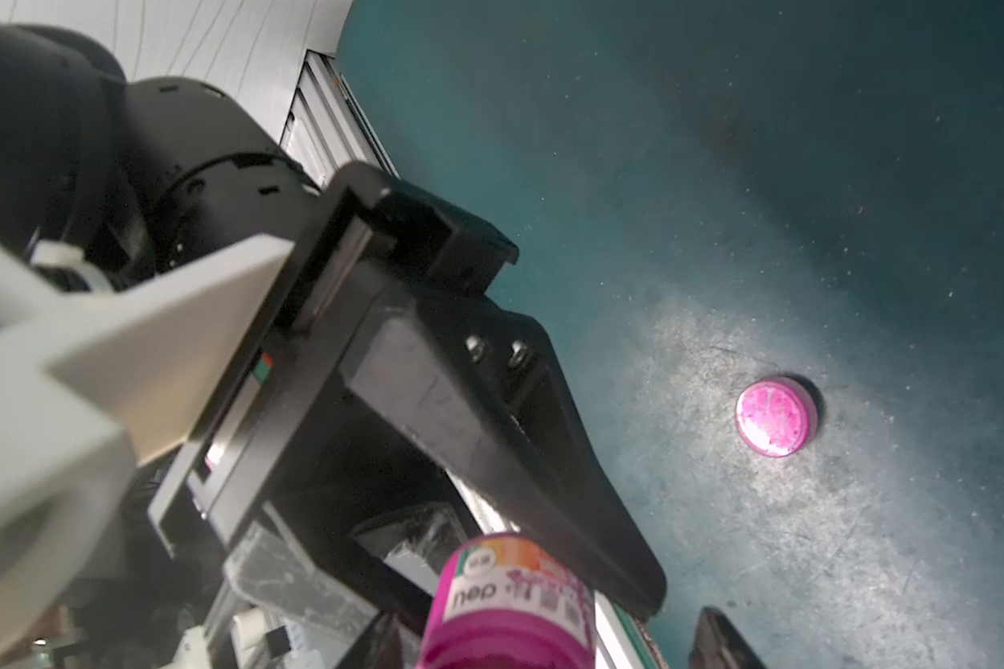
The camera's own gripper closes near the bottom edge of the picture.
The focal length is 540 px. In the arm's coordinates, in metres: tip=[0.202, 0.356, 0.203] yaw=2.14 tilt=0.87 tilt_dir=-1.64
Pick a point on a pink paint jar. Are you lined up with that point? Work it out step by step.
Pink paint jar: at (506, 658)
Going straight down, the gripper lands at: (538, 643)
Error right in the picture: about -0.001 m
Error up in the picture: about 0.000 m
Picture right, in the arm's axes = (cos(yaw), sin(yaw)) = (cos(2.14), sin(2.14)) = (-0.539, 0.842)
Picture up, in the arm's axes = (-sin(yaw), cos(yaw)) = (-0.842, -0.539)
Move = error right * picture right + error up * picture up = -0.001 * (-0.539, 0.842) + 0.000 * (-0.842, -0.539) = (0.001, -0.001) m
Goal = tip + move = (0.202, 0.356) + (0.001, -0.001) = (0.203, 0.355) m
Length of the move = sqrt(0.001^2 + (-0.001)^2) = 0.001 m
Lined up (within 0.02 m)? 0.001 < 0.02, so yes
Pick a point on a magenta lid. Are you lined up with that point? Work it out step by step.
Magenta lid: at (774, 408)
Going straight down, the gripper lands at: (538, 643)
Error right in the picture: about -0.028 m, ignoring height (the point only appears right of the landing spot because of the viewpoint)
Error up in the picture: about 0.021 m
Picture right, in the arm's axes = (cos(yaw), sin(yaw)) = (cos(2.14), sin(2.14)) = (-0.539, 0.842)
Picture up, in the arm's axes = (-sin(yaw), cos(yaw)) = (-0.842, -0.539)
Move = error right * picture right + error up * picture up = -0.028 * (-0.539, 0.842) + 0.021 * (-0.842, -0.539) = (-0.003, -0.035) m
Goal = tip + move = (0.202, 0.356) + (-0.003, -0.035) = (0.199, 0.321) m
Length of the move = sqrt((-0.003)^2 + (-0.035)^2) = 0.035 m
Lined up (within 0.02 m)? 0.035 >= 0.02, so no
